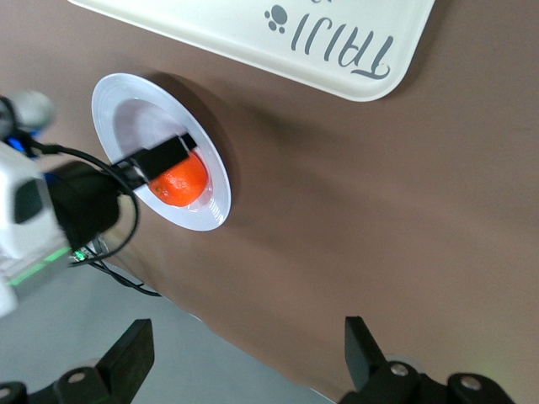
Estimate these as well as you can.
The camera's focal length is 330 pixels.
1. Is the strip of image to the left of the orange at [181, 181] wider than the strip to its right?
a) yes
b) no
b) no
2. Would a gripper nudging the plate at [114, 93] straight to the image's vertical midline push it right or left?
a) left
b) right
b) right
